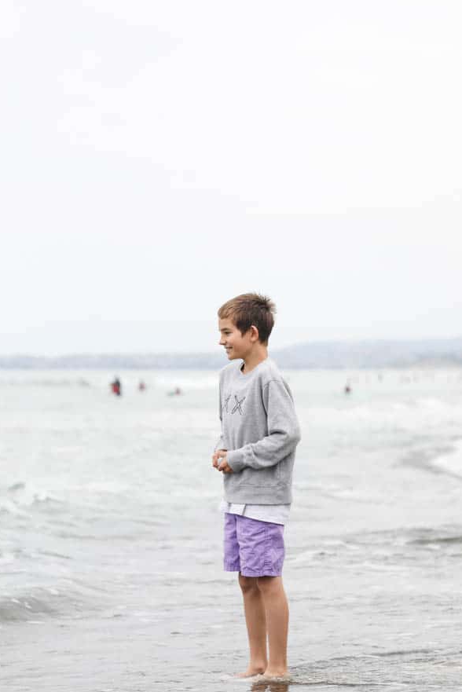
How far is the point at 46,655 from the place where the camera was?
8.78m

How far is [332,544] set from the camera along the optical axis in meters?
15.4

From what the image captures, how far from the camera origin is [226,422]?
7.49 meters

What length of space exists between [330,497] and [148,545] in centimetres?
652

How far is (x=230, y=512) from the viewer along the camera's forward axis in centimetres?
739

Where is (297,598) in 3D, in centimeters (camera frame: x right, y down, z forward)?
(45, 171, 1133)

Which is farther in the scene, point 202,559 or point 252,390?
point 202,559

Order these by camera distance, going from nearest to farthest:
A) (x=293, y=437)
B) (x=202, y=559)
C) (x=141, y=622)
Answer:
(x=293, y=437) < (x=141, y=622) < (x=202, y=559)

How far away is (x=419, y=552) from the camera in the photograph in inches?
569

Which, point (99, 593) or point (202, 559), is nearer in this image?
point (99, 593)

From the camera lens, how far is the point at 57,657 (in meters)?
8.64

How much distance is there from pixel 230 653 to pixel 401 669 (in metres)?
1.25

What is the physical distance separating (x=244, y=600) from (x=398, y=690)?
2.98 feet

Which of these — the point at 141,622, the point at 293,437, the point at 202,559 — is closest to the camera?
the point at 293,437

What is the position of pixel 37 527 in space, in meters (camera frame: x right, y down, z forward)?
(-2.08, 1.95, 18.02)

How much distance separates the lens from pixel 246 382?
7383 millimetres

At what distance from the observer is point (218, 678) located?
7.66 m

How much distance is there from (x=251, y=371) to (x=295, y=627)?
9.04 ft

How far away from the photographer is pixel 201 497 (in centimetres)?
2286

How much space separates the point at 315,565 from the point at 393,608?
3062mm

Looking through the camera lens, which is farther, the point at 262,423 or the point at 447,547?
the point at 447,547

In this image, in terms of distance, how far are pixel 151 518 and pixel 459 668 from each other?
1214cm

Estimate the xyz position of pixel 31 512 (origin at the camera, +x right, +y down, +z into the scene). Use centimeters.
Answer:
(-238, 199, 1998)
